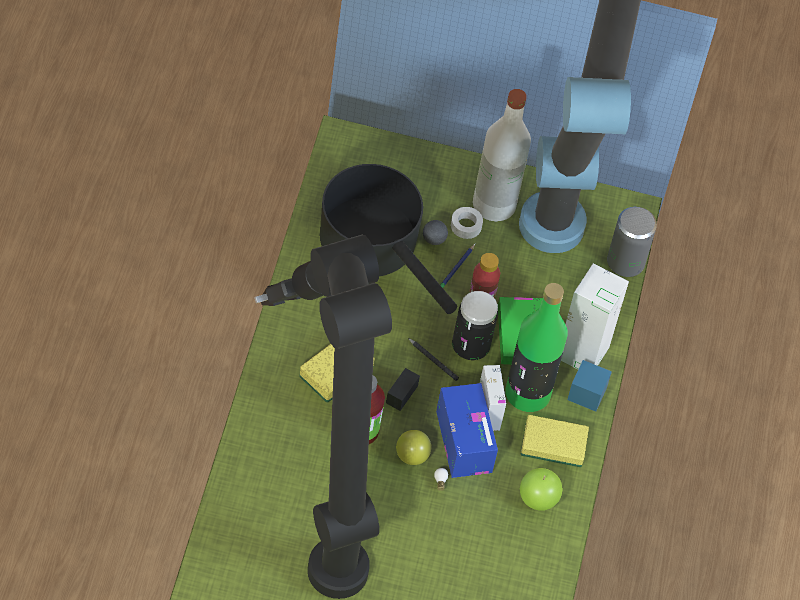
Camera-to-cube at (589, 385) range?
The distance between the lens and the cube at (589, 385) is 4.43 meters.
The point at (625, 398) and the point at (325, 240): which of them is farther from the lens?
When the point at (625, 398) and the point at (325, 240) are compared by camera distance, the farther is the point at (625, 398).
From where this photo was taken, how far away is the point at (382, 227)?
The point at (382, 227) is at a depth of 4.63 meters.
Check: the bottle at (503, 162) nearer than 2 meters to camera? True or false?
False.
Please tell me the depth of the point at (482, 441) as seen from the camera.
The camera is separated from the point at (482, 441) by 4.33 meters.
Kindly provide the distance between the point at (325, 240) and the cube at (589, 385).
A string stretched from the point at (325, 240) to the cube at (589, 385) would measure 0.51 meters.
Estimate how far from the lens the point at (620, 102) is.
The photo places the point at (620, 102) at a depth of 4.19 meters.
Range to the point at (371, 167)?
The point at (371, 167) sits 4.59 meters from the camera.
